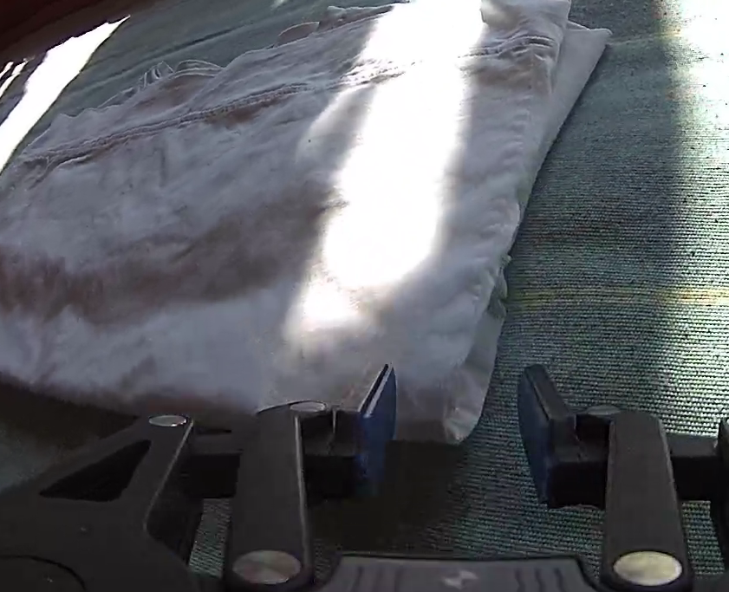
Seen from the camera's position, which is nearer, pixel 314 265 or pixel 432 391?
pixel 432 391

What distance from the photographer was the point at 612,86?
0.850 feet

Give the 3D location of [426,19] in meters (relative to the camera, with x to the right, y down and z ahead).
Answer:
(0.032, -0.153, 0.337)

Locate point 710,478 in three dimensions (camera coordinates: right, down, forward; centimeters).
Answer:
(5.0, 2.9, 8.4)

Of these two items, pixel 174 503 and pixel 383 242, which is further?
pixel 383 242

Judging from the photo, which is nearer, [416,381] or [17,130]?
[416,381]

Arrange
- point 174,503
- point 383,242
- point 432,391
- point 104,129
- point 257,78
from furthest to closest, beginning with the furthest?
1. point 104,129
2. point 257,78
3. point 383,242
4. point 432,391
5. point 174,503

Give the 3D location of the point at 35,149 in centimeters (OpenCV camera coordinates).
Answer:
(-29.7, -12.1, 51.5)

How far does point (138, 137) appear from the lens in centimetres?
41.6

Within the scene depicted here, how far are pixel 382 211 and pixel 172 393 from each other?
0.356 ft

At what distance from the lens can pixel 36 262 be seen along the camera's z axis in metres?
0.364

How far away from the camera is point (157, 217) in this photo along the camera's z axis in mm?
326

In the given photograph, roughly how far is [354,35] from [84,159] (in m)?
0.225

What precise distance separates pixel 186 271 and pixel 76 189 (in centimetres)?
18.3

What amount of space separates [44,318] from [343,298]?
19.8 centimetres

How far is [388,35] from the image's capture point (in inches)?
13.46

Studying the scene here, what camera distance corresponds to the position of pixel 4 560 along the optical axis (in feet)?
0.191

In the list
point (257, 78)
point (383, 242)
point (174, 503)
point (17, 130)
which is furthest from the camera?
point (17, 130)

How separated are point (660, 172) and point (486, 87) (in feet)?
0.296

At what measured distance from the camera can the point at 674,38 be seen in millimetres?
262

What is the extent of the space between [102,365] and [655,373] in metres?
0.228

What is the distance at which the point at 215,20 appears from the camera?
0.523 m

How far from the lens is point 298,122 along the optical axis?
1.036 ft
